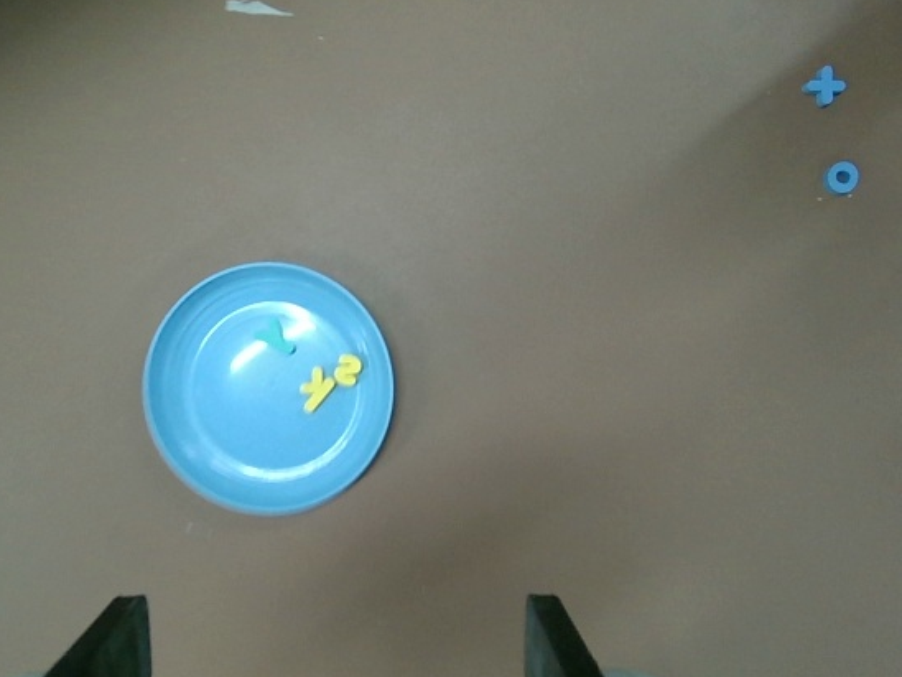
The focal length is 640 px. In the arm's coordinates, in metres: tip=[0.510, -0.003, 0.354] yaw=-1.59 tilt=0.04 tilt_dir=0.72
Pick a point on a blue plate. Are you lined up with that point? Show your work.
Blue plate: at (249, 336)
Going straight down, the gripper lands at: (379, 420)
Offset right in the picture ~ -0.105 m
Offset up in the picture ~ 0.068 m
Picture right, in the arm's axes = (cos(yaw), sin(yaw)) = (cos(-1.59), sin(-1.59)) = (-0.019, -1.000)
Picture up, in the arm's axes = (-sin(yaw), cos(yaw)) = (1.000, -0.019)
Move = offset right * picture right + offset up * picture up = -0.105 * (-0.019, -1.000) + 0.068 * (1.000, -0.019) = (0.070, 0.104) m
New position = tip + move = (0.510, -0.003) + (0.070, 0.104) = (0.580, 0.101) m
Distance to move = sqrt(0.070**2 + 0.104**2) = 0.125 m
Lined up (within 0.02 m)? 0.125 >= 0.02, so no
